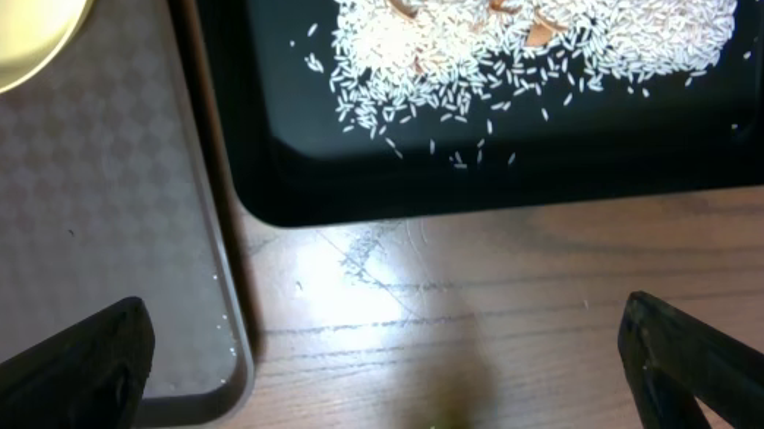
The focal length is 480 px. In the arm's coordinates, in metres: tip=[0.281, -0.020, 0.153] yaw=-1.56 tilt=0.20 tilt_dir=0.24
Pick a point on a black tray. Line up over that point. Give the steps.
Black tray: pixel (750, 129)
Spot straight below the gripper: (392, 158)
Error right in the image: about 0.182 m
Error up in the image: about 0.020 m
Image right, in the arm's axes = (cos(yaw), sin(yaw)) = (cos(-1.56), sin(-1.56)) = (0.011, -1.000)
Image up, in the arm's axes = (-sin(yaw), cos(yaw)) = (1.000, 0.011)
Move = error right * image right + error up * image up = 0.182 * (0.011, -1.000) + 0.020 * (1.000, 0.011) = (0.022, -0.182) m
Target = tip + move = (0.281, -0.020) + (0.022, -0.182) = (0.303, -0.202) m
Length of the move = sqrt(0.022^2 + (-0.182)^2) = 0.183 m
Already lined up (within 0.02 m)? 0.183 >= 0.02, so no
